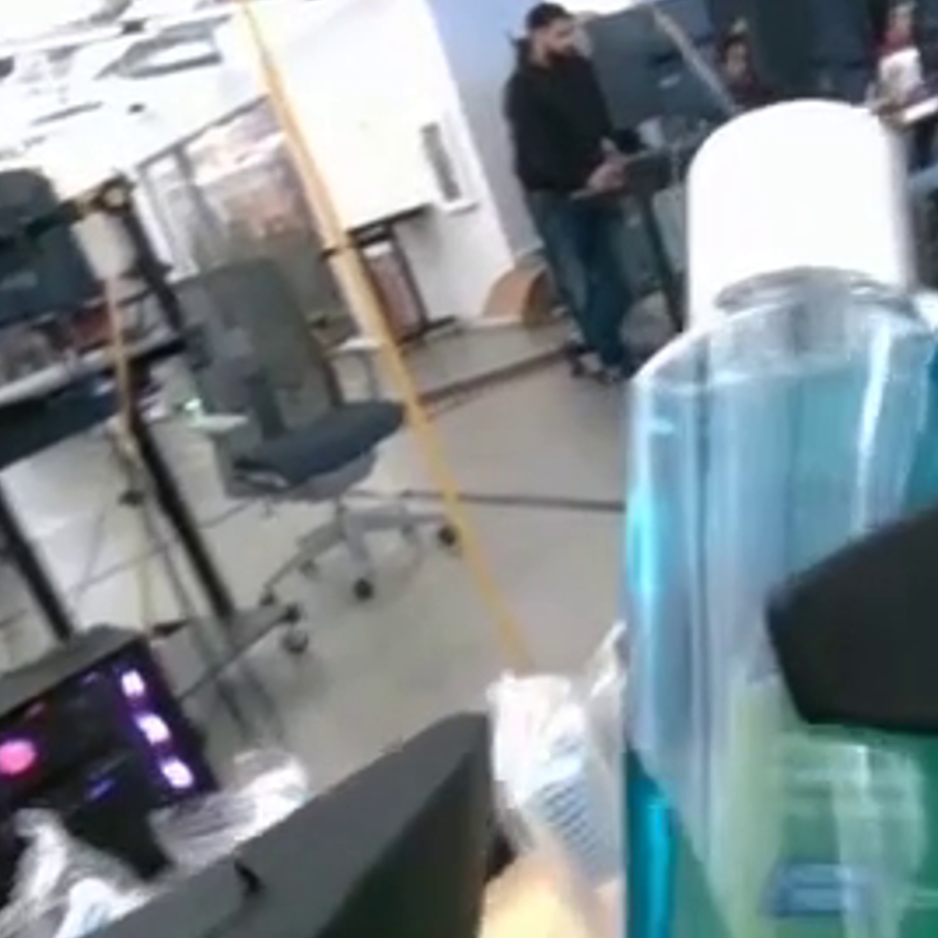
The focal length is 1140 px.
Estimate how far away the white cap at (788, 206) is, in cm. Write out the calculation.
True size ≈ 2.1 cm
Endpoints: (687, 218), (903, 194)
Size in the image = √((903 - 687)² + (218 - 194)²) = 217 px
Distance from the camera = focal length · true size / size in the image = 1140 · 2.1 / 217 = 11.0 cm
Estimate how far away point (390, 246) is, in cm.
597.1
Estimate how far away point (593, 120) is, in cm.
444.2
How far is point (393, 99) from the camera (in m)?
5.717
